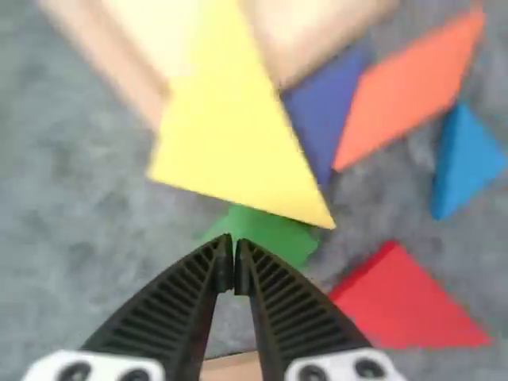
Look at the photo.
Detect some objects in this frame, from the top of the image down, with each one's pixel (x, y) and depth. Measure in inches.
- wooden tray: [137, 45], 4.9 in
- orange parallelogram block: [398, 94], 5.0 in
- blue triangle block: [318, 108], 5.0 in
- blue triangle block: [470, 157], 5.4 in
- green block: [290, 240], 5.4 in
- red triangle block: [390, 298], 6.0 in

